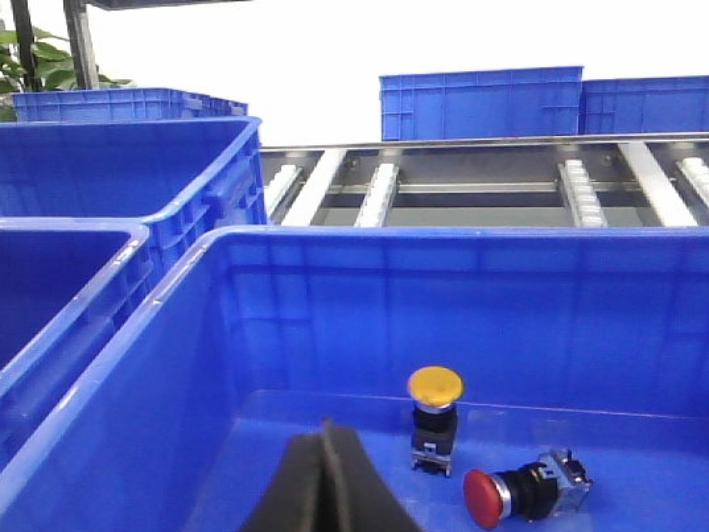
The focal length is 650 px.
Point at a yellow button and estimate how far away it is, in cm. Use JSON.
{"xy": [436, 386], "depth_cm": 46.1}
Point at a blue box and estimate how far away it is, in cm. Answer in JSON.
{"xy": [592, 339], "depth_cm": 49.5}
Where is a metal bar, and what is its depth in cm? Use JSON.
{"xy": [671, 210], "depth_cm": 82.5}
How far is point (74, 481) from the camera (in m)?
0.33
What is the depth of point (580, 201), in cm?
94.0
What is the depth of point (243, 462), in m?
0.52
